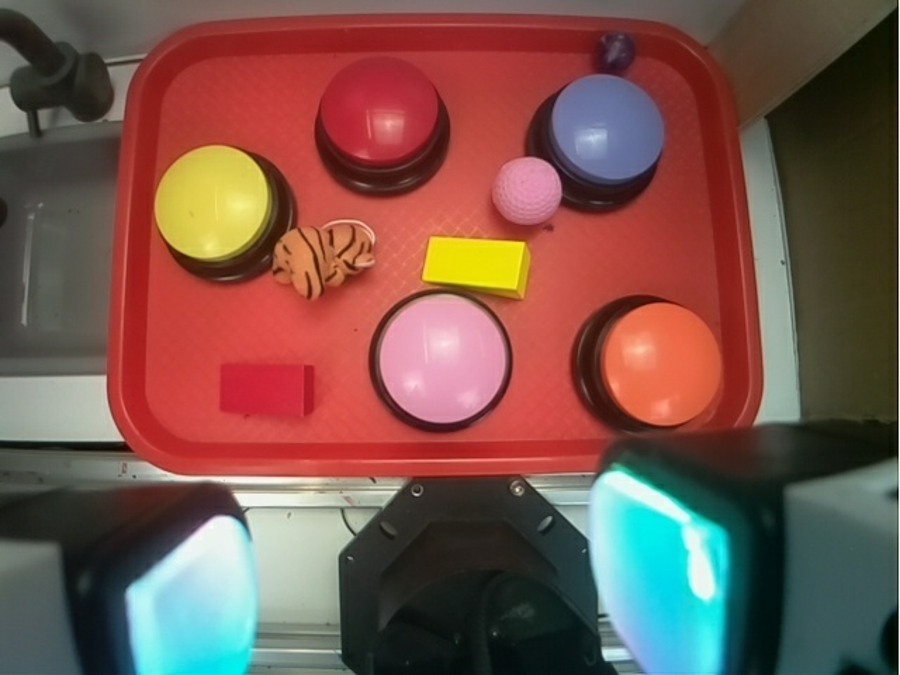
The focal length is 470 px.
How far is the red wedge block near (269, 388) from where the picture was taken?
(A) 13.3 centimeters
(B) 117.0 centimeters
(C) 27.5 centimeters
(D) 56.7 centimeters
(C) 27.5 centimeters
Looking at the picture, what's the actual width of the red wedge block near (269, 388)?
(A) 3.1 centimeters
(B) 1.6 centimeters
(A) 3.1 centimeters
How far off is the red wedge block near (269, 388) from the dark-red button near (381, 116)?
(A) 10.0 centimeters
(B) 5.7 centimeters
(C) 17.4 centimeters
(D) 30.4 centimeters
(C) 17.4 centimeters
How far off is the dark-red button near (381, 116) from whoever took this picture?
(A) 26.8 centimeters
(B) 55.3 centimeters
(A) 26.8 centimeters
